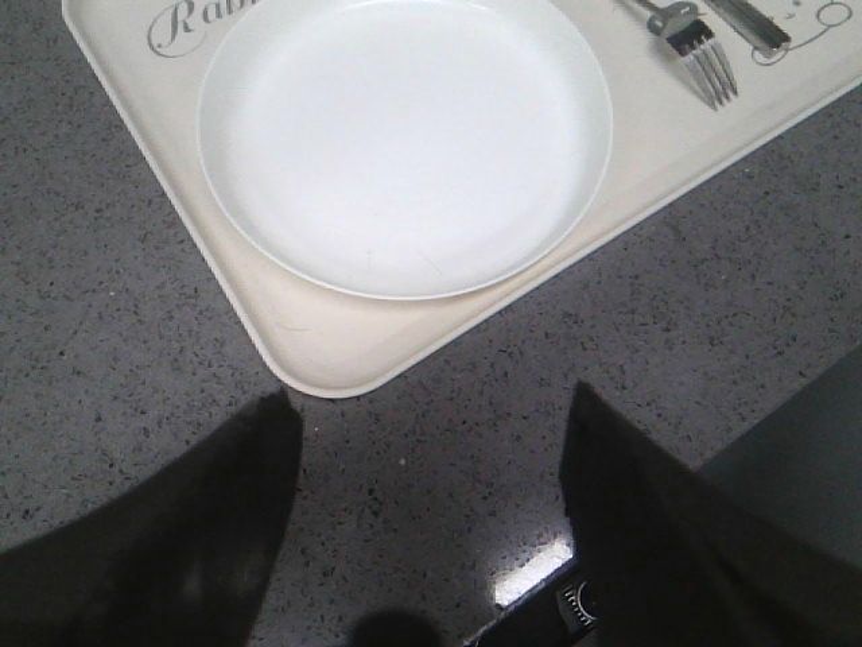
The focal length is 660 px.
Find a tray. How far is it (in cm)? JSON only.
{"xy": [333, 344], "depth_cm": 27.5}
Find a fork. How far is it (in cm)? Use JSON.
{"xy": [675, 20], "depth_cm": 32.9}
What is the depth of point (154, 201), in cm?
30.1
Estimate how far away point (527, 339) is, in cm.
27.9
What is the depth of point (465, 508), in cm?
25.3
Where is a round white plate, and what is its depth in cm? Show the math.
Position in the image: (406, 148)
Edges: (201, 149), (609, 149)
Apparent span = 609 − 201 = 408 px
True span ≈ 18.1 cm
Depth = focal length × true span / apparent span = 660 × 18.1 / 408 = 29.3 cm
